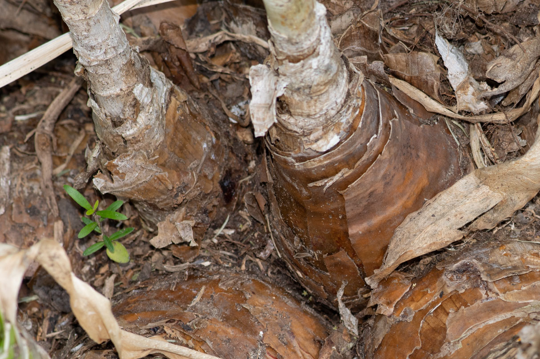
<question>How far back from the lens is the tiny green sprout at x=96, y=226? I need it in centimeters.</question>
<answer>28.2 cm from the camera.</answer>
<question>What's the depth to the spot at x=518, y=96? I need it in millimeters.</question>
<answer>It's roughly 252 mm from the lens.</answer>
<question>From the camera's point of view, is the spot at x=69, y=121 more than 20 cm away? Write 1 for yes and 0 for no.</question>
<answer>1</answer>
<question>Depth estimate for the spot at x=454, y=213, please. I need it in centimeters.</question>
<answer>Maybe 23.5 cm.</answer>
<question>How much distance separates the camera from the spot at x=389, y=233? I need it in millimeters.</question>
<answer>Depth: 239 mm.</answer>
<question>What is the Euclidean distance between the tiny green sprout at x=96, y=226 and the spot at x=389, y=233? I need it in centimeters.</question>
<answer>Roughly 12.7 cm.</answer>
